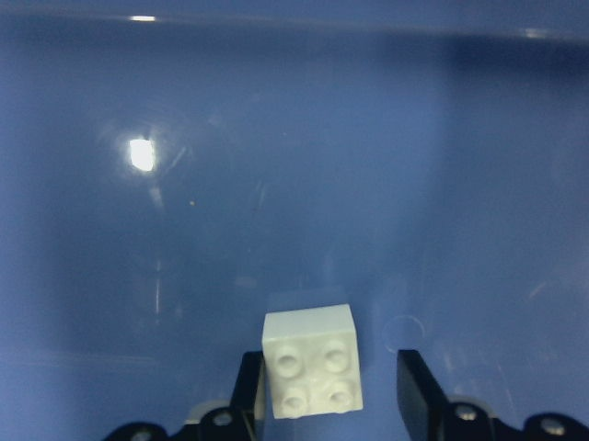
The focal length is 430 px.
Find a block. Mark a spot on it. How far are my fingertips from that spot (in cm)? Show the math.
Where the fingertips would meet: pixel (330, 375), depth ≈ 16.0 cm
Block: pixel (309, 344), depth ≈ 14.5 cm
Ahead = object depth - fingertip depth = 14.5 - 16.0 = -1.5 cm
Right of the fingertips ≈ -0.8 cm
Down from the fingertips ≈ -1.6 cm
Distance = √(ahead² + right² + down²) = √((-1.5)² + (-0.8)² + (-1.6)²) = 2.3 cm
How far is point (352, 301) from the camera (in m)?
0.164
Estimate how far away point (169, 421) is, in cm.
17.6
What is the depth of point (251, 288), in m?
0.162
